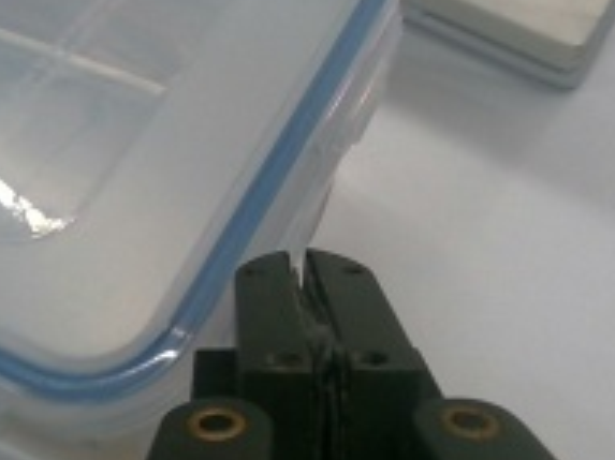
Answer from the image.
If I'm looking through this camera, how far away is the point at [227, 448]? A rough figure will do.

Around 6 centimetres.

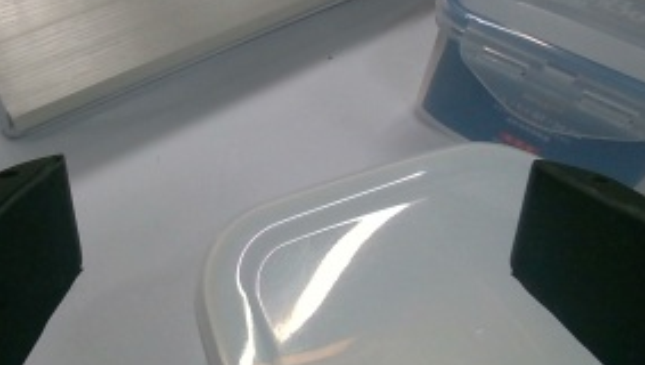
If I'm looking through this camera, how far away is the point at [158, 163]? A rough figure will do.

Around 23 centimetres.

